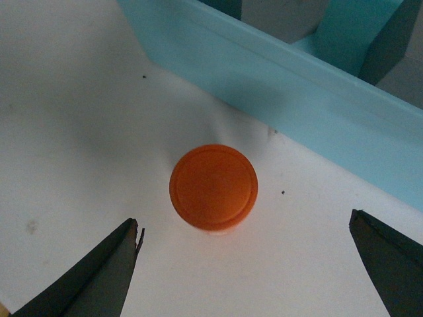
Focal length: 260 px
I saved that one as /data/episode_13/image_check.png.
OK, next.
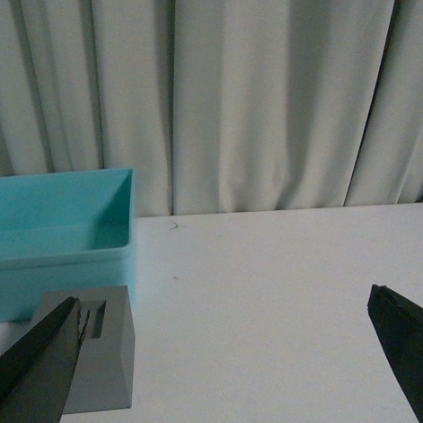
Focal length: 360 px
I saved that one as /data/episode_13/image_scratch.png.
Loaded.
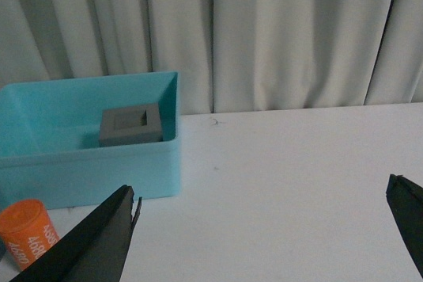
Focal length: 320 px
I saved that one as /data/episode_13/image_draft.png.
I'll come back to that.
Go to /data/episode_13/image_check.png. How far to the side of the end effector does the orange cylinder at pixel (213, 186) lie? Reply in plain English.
0.7 cm left to line up with the orange cylinder at pixel (213, 186).
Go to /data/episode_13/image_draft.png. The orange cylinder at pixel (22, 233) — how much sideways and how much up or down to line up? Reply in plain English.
Move 21.4 cm left and 19.4 cm down to align with the orange cylinder at pixel (22, 233).
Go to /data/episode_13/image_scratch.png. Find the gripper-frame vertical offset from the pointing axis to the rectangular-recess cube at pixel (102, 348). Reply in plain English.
18.3 cm down.
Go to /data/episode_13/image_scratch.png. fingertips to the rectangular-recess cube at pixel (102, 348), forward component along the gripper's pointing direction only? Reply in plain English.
Roughly 13.6 cm.
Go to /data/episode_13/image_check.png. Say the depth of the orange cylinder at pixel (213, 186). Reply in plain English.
Estimated at 14.2 cm.
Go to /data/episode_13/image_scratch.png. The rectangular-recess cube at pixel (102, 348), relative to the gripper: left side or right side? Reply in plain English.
I'm going with left.
